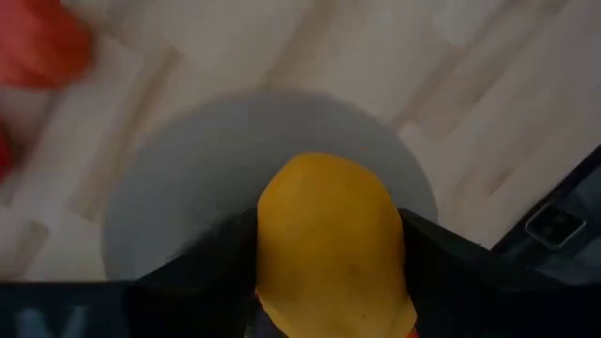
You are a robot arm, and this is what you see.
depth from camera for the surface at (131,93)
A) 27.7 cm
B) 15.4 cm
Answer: A)
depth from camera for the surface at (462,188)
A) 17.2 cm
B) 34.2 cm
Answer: B)
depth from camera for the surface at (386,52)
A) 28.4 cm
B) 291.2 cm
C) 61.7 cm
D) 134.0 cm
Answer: A)
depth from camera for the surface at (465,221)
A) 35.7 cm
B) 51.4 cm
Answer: A)
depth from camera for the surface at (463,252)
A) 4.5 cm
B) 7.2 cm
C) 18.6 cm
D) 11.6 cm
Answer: B)
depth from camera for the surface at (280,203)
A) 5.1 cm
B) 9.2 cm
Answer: B)
